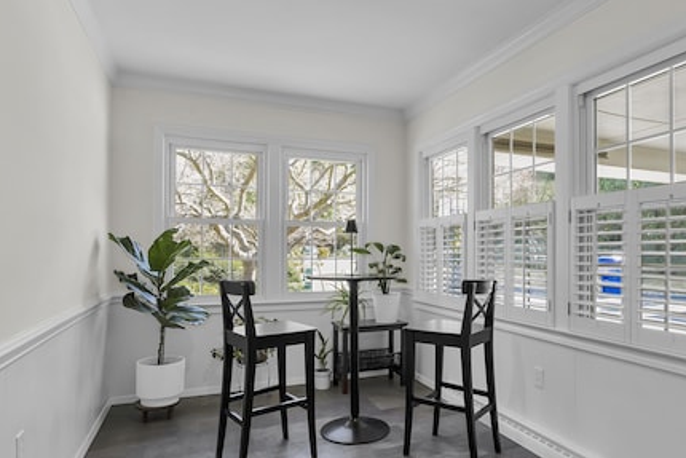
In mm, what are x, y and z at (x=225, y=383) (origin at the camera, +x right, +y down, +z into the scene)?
(-625, 848, 2623)

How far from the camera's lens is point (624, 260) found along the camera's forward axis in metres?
2.14

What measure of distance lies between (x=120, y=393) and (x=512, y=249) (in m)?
3.12

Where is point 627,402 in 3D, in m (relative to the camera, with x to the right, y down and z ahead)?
(1.36, 0.83, 2.07)

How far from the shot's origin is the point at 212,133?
4095mm

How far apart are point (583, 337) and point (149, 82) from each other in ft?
11.9

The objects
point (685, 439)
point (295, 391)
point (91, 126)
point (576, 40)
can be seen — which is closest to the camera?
point (685, 439)

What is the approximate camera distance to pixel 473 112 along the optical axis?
3.50 metres

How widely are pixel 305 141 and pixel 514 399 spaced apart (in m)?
2.74

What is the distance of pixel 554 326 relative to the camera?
101 inches

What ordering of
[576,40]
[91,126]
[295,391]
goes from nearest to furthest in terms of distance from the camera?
[576,40] < [91,126] < [295,391]

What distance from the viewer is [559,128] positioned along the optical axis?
8.58 feet

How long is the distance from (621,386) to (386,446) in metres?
1.35

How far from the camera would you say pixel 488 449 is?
8.66ft

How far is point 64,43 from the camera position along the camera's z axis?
2.56m

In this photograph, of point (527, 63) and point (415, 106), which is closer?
point (527, 63)

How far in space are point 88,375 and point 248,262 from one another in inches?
59.5

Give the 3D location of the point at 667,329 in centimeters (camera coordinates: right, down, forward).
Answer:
(143, 44, 192)

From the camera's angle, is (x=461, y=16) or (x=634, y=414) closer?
(x=634, y=414)

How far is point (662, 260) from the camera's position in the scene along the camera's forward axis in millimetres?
1954

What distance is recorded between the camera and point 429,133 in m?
4.13

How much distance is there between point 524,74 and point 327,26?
49.7 inches

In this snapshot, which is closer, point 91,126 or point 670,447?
point 670,447
